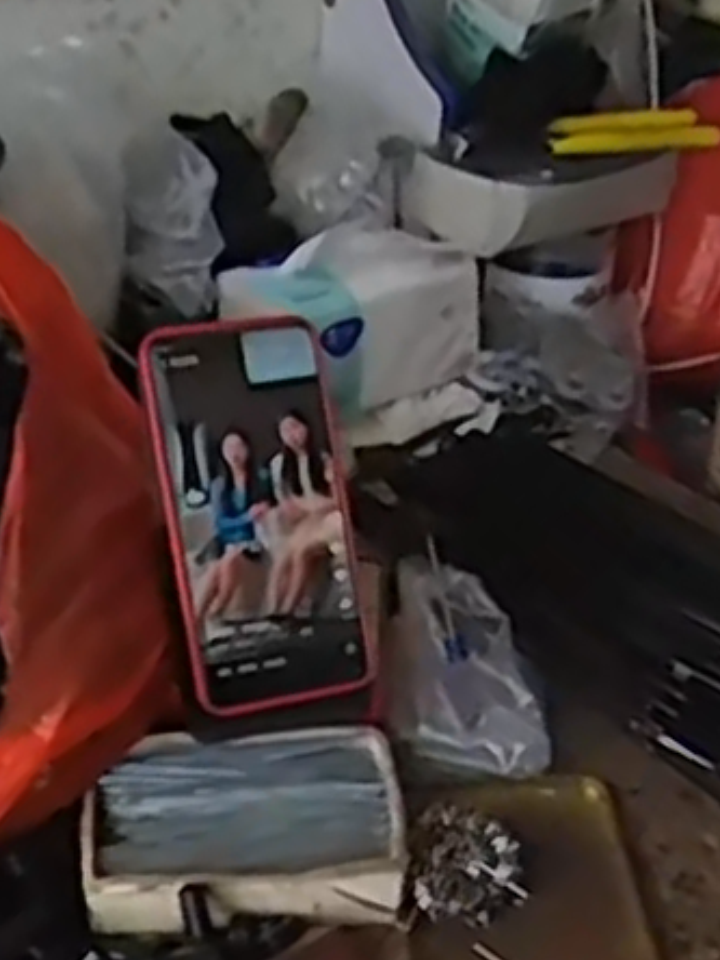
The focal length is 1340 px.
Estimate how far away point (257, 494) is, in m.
0.566
